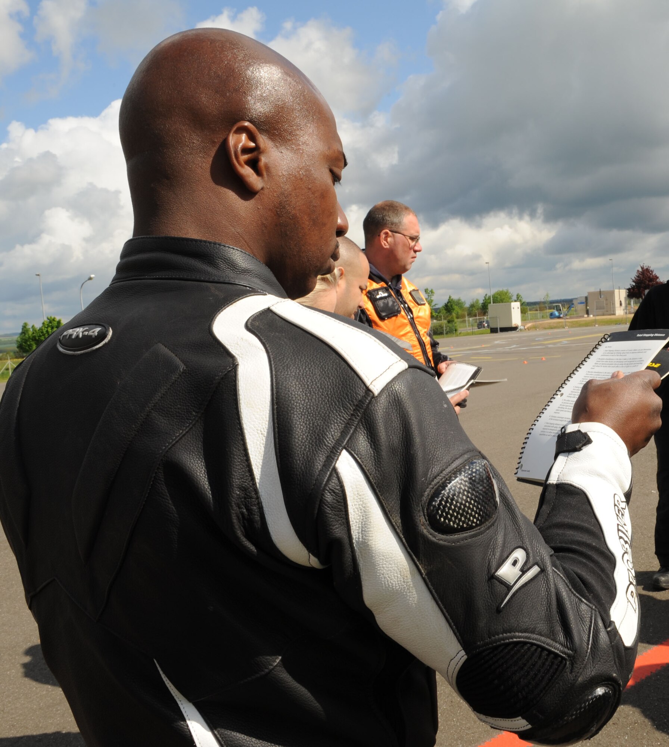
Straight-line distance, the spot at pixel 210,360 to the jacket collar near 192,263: 114 millimeters.
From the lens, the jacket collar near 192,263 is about 946 millimeters away.
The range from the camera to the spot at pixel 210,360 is 886 millimeters.
